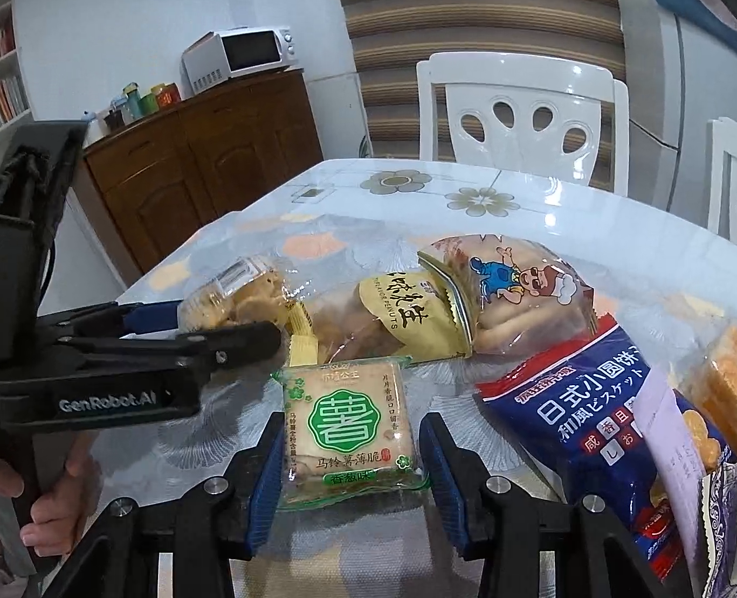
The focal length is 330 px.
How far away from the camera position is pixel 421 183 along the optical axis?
1.233 ft

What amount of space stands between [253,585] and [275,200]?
15.91 inches

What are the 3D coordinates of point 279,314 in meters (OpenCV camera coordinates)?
(-0.042, 0.007, 0.155)

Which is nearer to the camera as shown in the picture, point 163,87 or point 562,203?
point 562,203

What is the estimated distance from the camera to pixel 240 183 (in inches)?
48.06

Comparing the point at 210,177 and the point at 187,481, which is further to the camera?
the point at 210,177

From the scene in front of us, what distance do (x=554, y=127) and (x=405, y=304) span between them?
0.49 meters

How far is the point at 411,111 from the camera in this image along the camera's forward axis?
1452 millimetres

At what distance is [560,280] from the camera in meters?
0.14

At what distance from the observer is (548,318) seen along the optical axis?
0.13 meters

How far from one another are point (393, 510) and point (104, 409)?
0.348 ft

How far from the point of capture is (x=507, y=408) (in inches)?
4.61

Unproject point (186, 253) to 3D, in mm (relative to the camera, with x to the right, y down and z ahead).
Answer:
(-182, -50, 300)

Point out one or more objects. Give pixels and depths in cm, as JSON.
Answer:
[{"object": "small potato-crisp packet", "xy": [351, 426], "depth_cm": 10.1}, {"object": "cartoon biscuit bag", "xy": [510, 289], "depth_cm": 13.9}, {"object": "blue biscuit bag", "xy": [580, 418], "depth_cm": 9.6}, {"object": "yellow peanut bag", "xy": [415, 316], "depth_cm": 14.9}]

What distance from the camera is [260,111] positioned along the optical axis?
1.21 m

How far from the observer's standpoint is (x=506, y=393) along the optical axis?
0.411ft

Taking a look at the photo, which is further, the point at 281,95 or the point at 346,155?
the point at 346,155

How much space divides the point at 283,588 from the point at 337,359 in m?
0.10
